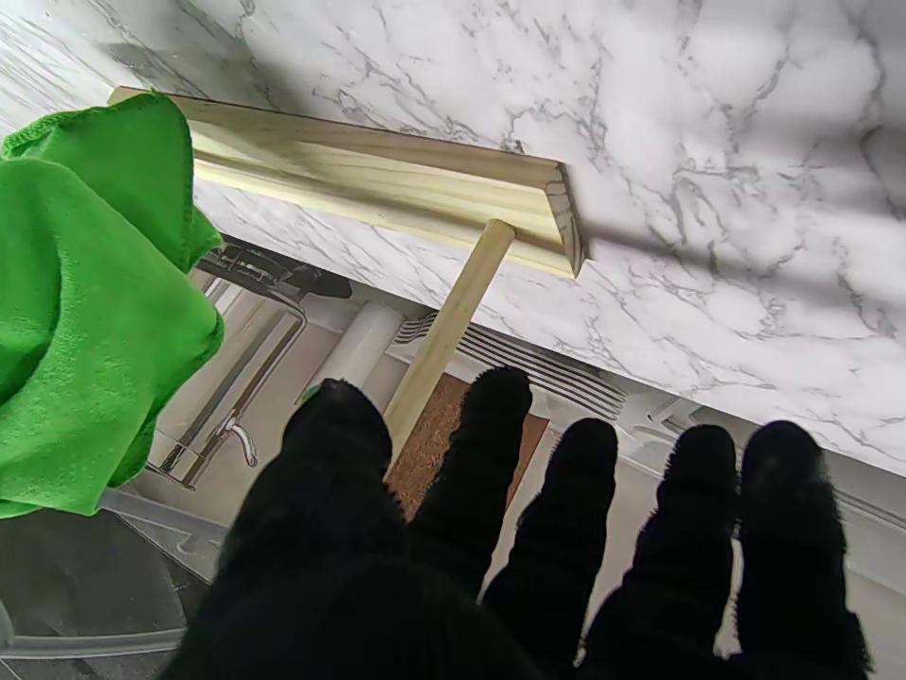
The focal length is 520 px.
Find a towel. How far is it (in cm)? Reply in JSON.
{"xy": [43, 302], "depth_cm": 22.0}
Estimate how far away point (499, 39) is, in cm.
16.8
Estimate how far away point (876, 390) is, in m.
0.279
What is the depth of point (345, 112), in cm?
25.4
